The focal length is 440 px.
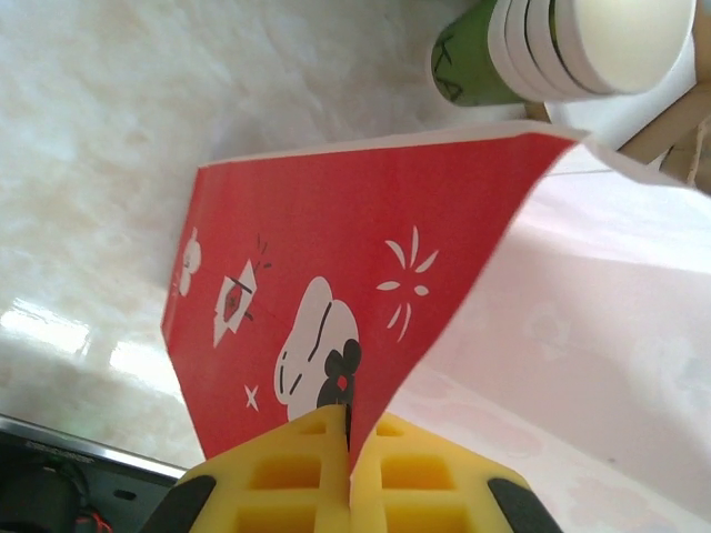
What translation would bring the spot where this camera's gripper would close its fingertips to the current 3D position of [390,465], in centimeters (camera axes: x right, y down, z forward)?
(0.6, -0.2, -2.2)

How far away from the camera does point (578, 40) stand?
215 millimetres

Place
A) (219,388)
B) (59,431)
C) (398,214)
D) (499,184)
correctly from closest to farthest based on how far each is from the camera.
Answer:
(499,184) < (398,214) < (219,388) < (59,431)

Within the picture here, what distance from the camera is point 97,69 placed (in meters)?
0.271

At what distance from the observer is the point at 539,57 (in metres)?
0.238

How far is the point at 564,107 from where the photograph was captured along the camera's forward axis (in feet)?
1.306

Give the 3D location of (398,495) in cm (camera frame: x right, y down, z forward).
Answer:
(0.7, 3.1, 6.0)

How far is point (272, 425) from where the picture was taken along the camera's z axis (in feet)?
0.395

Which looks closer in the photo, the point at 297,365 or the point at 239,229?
the point at 297,365

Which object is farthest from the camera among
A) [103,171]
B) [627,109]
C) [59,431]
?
[627,109]

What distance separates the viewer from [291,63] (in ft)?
1.030

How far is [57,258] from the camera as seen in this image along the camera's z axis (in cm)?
28.3

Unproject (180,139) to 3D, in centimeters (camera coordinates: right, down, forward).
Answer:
(-11.4, -8.9, 29.7)

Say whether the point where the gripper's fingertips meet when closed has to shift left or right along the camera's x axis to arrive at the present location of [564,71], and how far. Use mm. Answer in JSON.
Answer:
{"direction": "right", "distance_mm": 116}

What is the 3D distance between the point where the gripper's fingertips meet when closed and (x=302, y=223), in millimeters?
61

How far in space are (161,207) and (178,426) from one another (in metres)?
0.168

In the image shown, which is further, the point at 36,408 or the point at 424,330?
the point at 36,408

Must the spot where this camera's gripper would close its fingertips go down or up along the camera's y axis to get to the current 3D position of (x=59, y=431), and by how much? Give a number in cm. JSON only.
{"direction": "down", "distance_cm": 7.9}

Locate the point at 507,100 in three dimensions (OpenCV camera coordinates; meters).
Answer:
(0.109, -0.116, 0.298)

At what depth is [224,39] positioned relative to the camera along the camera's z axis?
0.968ft

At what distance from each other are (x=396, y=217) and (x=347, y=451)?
0.149ft

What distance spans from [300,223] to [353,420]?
66mm

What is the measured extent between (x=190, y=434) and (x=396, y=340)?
31.2 cm

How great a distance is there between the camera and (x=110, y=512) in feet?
1.082

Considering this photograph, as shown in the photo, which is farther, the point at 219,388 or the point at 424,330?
the point at 219,388

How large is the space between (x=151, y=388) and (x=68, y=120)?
19.1 centimetres

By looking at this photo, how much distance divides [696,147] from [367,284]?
0.495 meters
